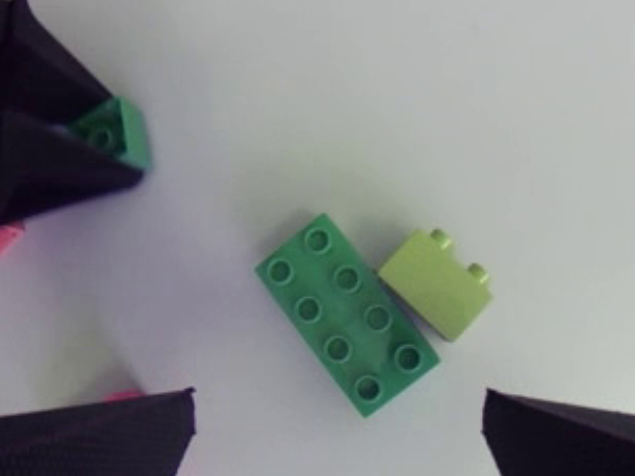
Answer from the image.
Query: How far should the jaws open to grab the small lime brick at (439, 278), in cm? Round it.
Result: Close to 2 cm.
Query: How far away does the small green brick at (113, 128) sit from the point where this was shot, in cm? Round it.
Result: Somewhere near 18 cm.
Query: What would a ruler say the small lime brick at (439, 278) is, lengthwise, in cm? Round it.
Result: It comes to about 3 cm.
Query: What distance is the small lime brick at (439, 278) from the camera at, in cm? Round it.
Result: It's 14 cm away.
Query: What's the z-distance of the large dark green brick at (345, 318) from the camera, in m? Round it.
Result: 0.15 m, roughly.
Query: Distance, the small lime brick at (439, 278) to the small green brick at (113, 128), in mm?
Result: Best guess: 147 mm.
